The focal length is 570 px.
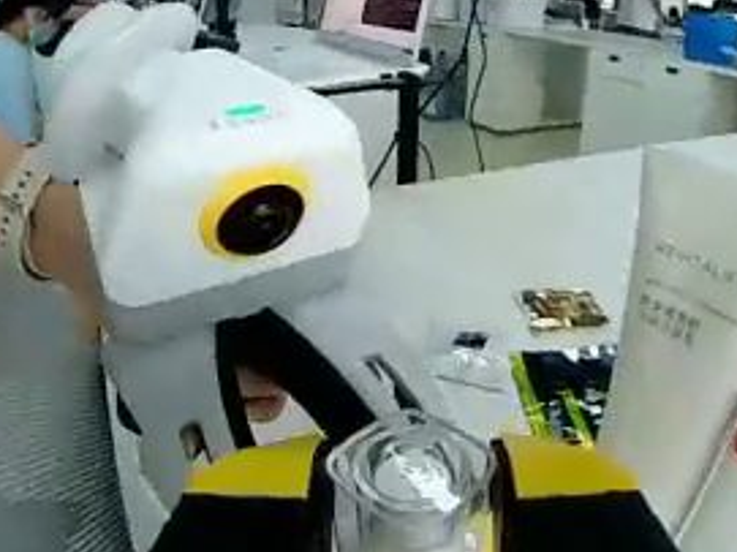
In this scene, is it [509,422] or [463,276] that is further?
[463,276]

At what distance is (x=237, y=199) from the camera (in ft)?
0.403

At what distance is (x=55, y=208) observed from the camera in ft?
0.680

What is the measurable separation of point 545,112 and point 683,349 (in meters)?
3.935

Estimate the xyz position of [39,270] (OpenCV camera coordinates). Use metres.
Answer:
(-0.138, 0.002, 0.214)

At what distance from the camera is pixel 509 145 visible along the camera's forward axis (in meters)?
3.489

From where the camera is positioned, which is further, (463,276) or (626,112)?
(626,112)

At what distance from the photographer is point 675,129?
7.926 ft

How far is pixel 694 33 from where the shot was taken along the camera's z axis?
2301 millimetres

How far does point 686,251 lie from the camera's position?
0.147 metres

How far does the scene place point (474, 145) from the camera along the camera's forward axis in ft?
11.450

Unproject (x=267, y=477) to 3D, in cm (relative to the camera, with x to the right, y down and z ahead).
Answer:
(-1.8, 3.7, 9.9)

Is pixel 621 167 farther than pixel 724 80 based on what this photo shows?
No

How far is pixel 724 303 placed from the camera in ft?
0.450

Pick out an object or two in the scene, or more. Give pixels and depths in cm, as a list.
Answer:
- bottle [414,526]: 10.1 cm
- tall white tube [708,308]: 14.2 cm

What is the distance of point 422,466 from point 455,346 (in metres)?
0.283

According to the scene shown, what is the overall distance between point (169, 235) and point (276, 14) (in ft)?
18.852

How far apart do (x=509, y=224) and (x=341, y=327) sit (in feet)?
1.464
